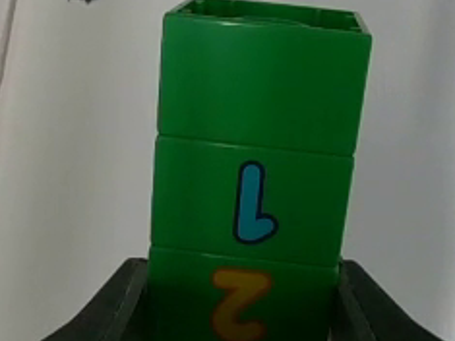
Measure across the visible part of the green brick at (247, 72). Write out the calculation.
Real span ≈ 3.1 cm
Endpoints: (161, 64), (363, 85)
Apparent span = √((363 - 161)² + (85 - 64)²) = 203 px
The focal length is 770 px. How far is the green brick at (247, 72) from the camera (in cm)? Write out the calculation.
Distance = focal length · real span / apparent span = 770 · 3.1 / 203 = 11.8 cm
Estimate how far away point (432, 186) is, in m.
0.30
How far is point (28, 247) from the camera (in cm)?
33.4
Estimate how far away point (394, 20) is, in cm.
31.7
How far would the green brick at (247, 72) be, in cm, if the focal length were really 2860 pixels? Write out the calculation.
Distance = focal length · real span / apparent span = 2860 · 3.1 / 203 = 43.7 cm
